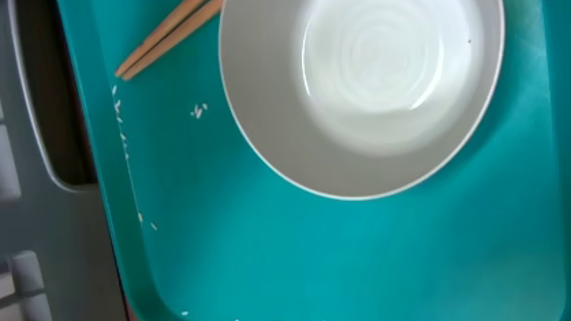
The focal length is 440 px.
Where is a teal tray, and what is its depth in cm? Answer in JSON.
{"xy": [463, 260], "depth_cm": 21.5}
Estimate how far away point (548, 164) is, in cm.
19.0
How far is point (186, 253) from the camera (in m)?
0.302
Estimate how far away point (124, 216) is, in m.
0.313
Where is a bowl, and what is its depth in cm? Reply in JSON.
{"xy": [362, 33], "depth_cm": 21.2}
